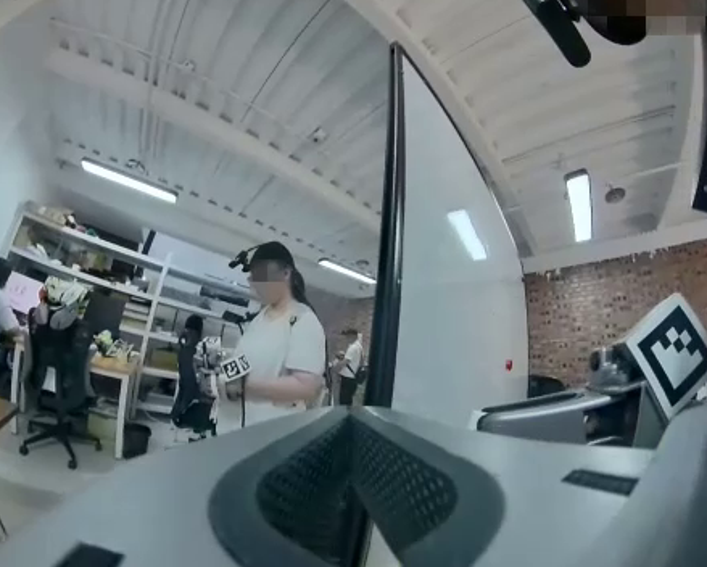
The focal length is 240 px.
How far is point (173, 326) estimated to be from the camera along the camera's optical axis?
3859 mm

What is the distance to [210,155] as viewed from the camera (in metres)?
2.502

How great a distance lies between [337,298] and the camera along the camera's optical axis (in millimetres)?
5461

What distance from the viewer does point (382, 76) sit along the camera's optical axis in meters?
1.541

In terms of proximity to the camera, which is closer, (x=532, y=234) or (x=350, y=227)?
(x=532, y=234)

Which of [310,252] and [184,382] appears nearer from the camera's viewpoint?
[184,382]

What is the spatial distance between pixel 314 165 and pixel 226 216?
203.0 centimetres

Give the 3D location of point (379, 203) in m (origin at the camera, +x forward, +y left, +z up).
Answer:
(3.218, -0.354, 1.093)

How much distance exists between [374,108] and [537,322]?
3643 mm

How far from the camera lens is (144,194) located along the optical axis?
9.835ft

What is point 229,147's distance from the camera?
207.4cm

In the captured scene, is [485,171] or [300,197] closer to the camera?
[485,171]

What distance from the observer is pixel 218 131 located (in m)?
1.932

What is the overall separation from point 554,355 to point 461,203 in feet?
12.642

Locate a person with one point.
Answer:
(269, 340)

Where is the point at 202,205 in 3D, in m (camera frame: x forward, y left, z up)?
(3.431, 2.438, 1.261)

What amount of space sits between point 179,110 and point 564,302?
17.404ft

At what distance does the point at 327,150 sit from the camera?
238.2 cm
